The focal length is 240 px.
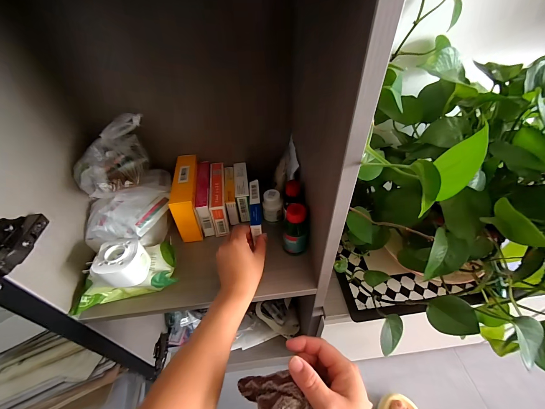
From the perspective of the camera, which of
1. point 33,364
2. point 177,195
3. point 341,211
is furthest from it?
point 33,364

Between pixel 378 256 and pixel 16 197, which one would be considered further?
pixel 378 256

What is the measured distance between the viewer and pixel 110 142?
1.255 feet

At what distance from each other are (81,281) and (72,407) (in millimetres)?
458

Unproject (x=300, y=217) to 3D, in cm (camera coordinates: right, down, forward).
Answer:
(4.4, 2.0, 37.6)

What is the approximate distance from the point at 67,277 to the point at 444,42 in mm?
690

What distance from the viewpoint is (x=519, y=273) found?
30.8cm

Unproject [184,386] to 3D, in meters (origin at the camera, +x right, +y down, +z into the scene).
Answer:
(-0.092, 0.191, 0.252)

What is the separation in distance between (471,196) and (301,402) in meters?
0.293

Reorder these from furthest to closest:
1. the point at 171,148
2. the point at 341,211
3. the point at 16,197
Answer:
1. the point at 171,148
2. the point at 16,197
3. the point at 341,211

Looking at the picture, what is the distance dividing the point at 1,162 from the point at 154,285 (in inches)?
9.14

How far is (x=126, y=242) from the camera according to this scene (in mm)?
345

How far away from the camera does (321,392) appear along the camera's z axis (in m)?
0.224

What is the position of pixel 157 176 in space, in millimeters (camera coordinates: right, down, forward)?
(-216, -52, 453)

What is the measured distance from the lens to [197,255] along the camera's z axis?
45.6 cm

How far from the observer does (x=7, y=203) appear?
27.9 cm

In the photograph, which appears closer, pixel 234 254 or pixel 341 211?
pixel 341 211

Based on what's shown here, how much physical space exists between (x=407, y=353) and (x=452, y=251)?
61.2cm

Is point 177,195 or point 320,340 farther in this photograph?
point 177,195

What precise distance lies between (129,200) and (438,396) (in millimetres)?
891

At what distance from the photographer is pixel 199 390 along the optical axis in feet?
0.836

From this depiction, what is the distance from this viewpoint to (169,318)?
2.118ft

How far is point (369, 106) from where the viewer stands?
17.7 cm
